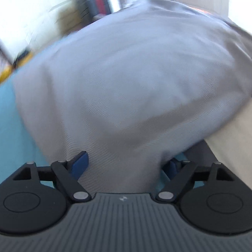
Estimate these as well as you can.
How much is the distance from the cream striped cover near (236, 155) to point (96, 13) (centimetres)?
I get 126.5 cm.
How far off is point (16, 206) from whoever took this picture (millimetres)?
I'd say 43 mm.
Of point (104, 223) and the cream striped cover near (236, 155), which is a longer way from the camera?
The cream striped cover near (236, 155) is more distant.
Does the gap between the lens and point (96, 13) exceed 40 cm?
yep
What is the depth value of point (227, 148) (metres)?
About 0.142 m from the camera.
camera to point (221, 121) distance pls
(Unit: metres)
0.153 m, roughly.
